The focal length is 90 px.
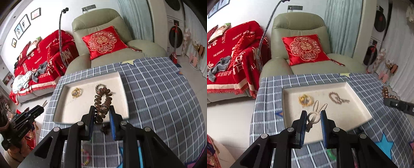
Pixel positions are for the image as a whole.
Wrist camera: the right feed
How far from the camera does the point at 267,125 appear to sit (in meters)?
0.225

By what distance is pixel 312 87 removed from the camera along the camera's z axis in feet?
1.145

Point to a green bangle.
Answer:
(331,154)

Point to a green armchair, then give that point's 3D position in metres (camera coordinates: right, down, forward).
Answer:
[300,22], at (-0.136, -0.772, 0.882)

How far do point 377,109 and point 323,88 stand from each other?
0.275 m

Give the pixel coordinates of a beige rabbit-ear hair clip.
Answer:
[315,114]

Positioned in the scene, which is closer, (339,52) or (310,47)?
(310,47)

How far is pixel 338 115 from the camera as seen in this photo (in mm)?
274

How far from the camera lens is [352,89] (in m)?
0.350

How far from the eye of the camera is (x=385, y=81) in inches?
57.71

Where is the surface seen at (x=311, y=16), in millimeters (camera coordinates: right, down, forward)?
(1, -904, 911)

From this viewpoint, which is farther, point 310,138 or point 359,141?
point 310,138

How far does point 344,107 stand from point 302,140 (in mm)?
275

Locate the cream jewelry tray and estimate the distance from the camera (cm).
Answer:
(358, 105), 31.0 cm

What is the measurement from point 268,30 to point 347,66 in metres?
1.282

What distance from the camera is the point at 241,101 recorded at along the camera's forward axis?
0.874 meters

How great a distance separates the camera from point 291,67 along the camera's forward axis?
2.481ft

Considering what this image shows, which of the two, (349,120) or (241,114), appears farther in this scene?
(241,114)

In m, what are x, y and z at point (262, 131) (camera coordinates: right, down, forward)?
(-0.146, 0.139, 0.207)

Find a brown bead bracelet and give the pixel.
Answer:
(336, 98)

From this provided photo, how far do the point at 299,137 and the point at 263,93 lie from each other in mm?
319

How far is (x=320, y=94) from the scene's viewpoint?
0.347 m

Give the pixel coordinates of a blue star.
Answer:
(385,146)
